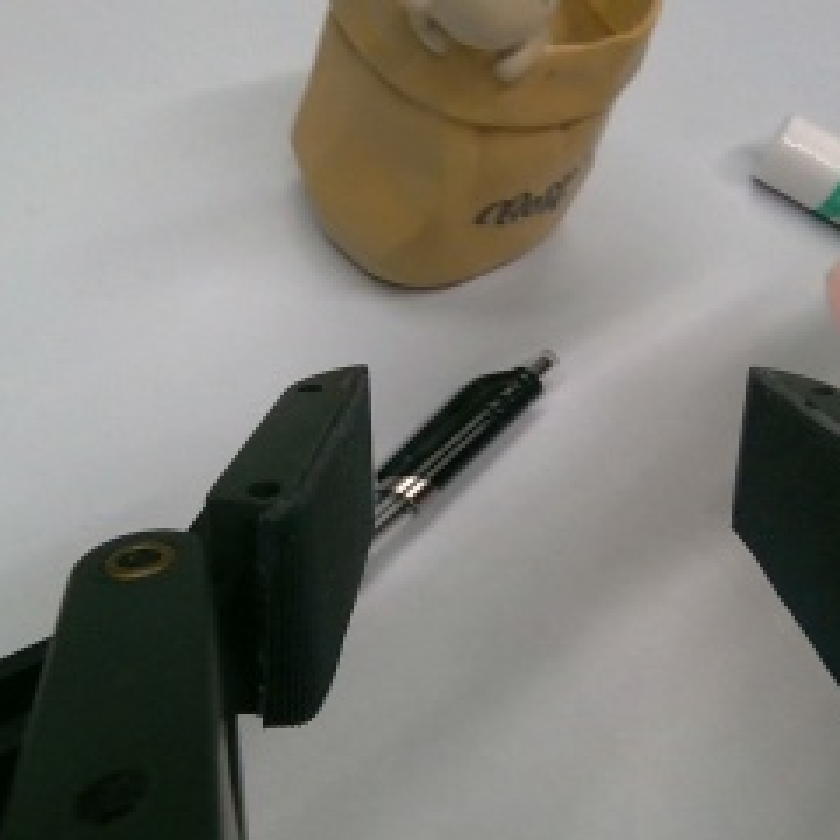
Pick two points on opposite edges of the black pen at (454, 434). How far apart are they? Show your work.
True span ≈ 1.5 cm
Endpoints: (435, 413), (475, 457)
Apparent span = √((475 - 435)² + (457 - 413)²) = 59 px
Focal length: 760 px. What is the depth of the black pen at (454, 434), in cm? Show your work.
Depth = focal length × true span / apparent span = 760 × 1.5 / 59 = 19.3 cm
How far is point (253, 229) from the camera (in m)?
0.212
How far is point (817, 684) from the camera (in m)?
0.191
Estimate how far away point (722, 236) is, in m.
0.263
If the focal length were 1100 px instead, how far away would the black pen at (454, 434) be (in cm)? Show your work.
Depth = focal length × true span / apparent span = 1100 × 1.5 / 59 = 28.0 cm
